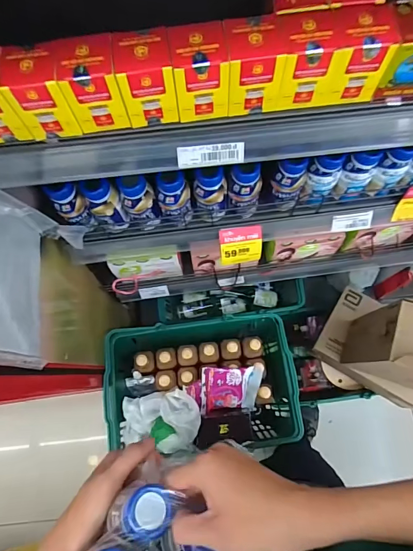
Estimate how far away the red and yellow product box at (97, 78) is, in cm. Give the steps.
Edge pixels: (78, 37), (99, 132)
True span: about 10.2 cm
Apparent span = sqrt((99 - 78)^2 + (132 - 37)^2) = 97 px
Focal length: about 360 px
Distance = focal length * true span / apparent span = 360 * 10.2 / 97 = 37.9 cm
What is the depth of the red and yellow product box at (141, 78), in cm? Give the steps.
Edge pixels: (138, 32), (151, 126)
True span: about 9.8 cm
Apparent span = sqrt((151 - 138)^2 + (126 - 32)^2) = 95 px
Distance = focal length * true span / apparent span = 360 * 9.8 / 95 = 37.1 cm
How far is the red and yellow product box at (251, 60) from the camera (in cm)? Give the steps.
Edge pixels: (253, 17), (258, 113)
True span: about 9.9 cm
Apparent span = sqrt((258 - 253)^2 + (113 - 17)^2) = 96 px
Distance = focal length * true span / apparent span = 360 * 9.9 / 96 = 37.1 cm
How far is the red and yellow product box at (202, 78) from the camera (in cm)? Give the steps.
Edge pixels: (194, 24), (208, 120)
True span: about 10.1 cm
Apparent span = sqrt((208 - 194)^2 + (120 - 24)^2) = 97 px
Distance = focal length * true span / apparent span = 360 * 10.1 / 97 = 37.5 cm
